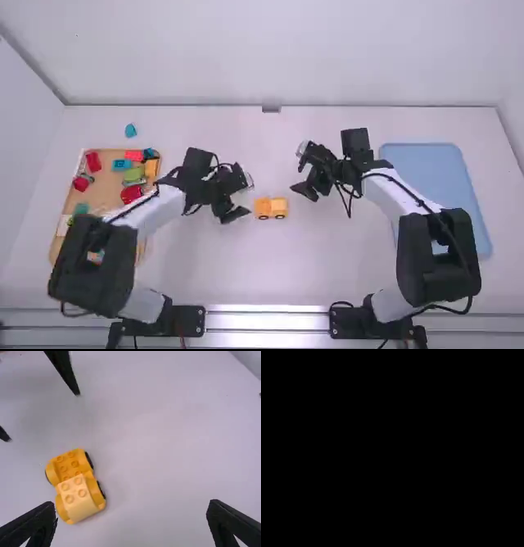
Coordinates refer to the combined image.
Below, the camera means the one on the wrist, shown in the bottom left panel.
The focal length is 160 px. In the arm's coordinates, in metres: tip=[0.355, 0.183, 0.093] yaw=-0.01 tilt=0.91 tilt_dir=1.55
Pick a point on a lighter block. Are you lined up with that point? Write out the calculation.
Lighter block: pixel (78, 495)
Where the gripper would land if lowered vertically: (131, 520)
Gap right in the picture ~ -0.062 m
Gap up in the picture ~ 0.025 m
Picture right, in the arm's axes = (cos(yaw), sin(yaw)) = (cos(-0.01), sin(-0.01)) = (1.000, -0.010)
Picture up, in the arm's axes = (-sin(yaw), cos(yaw)) = (0.010, 1.000)
Move = gap right * picture right + gap up * picture up = -0.062 * (1.000, -0.010) + 0.025 * (0.010, 1.000) = (-0.062, 0.026) m
New position = tip + move = (0.355, 0.183) + (-0.062, 0.026) = (0.293, 0.209) m
Distance to move = sqrt((-0.062)**2 + 0.026**2) = 0.067 m
Lined up (within 0.02 m)? 0.067 >= 0.02, so no
